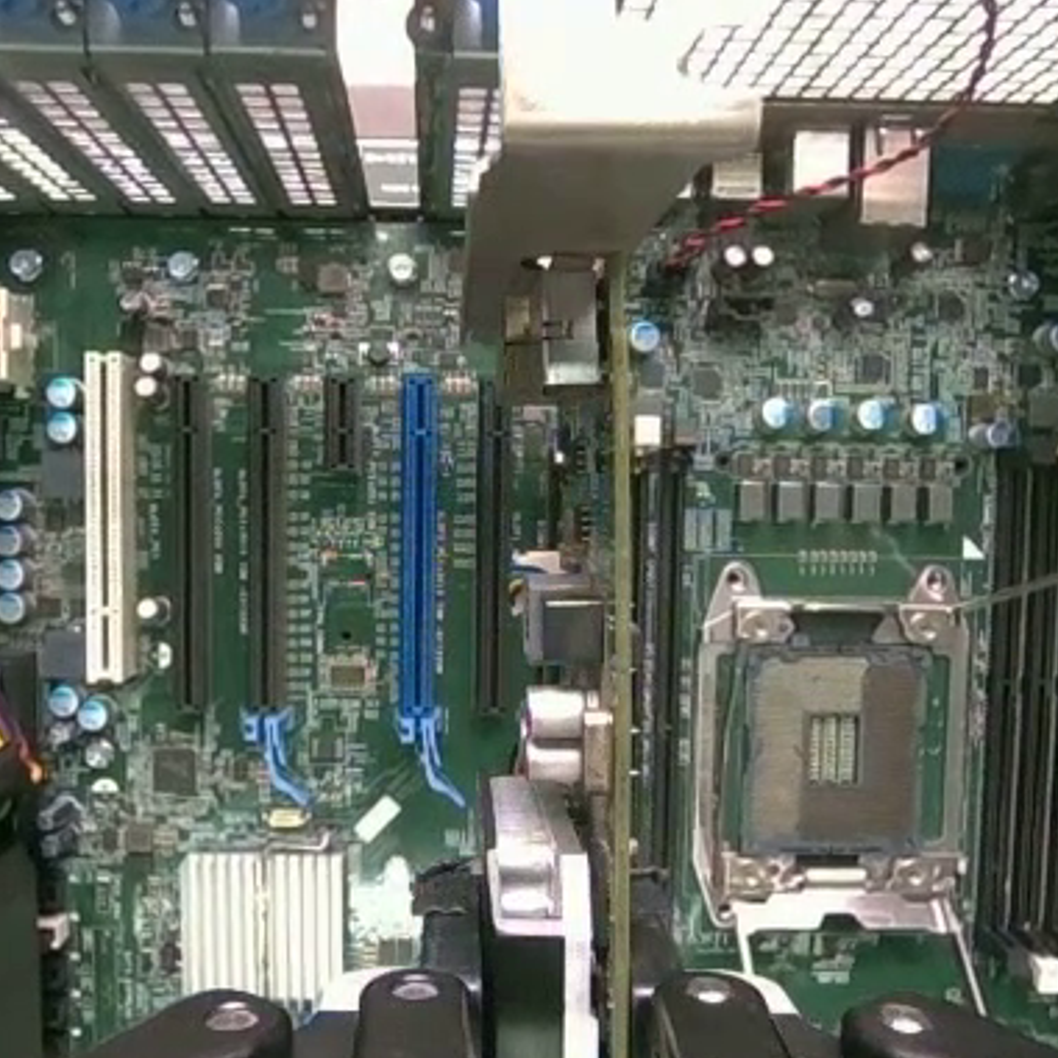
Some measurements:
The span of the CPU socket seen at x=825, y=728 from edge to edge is 0.077 m.
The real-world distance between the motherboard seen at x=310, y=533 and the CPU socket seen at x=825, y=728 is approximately 0.153 m.
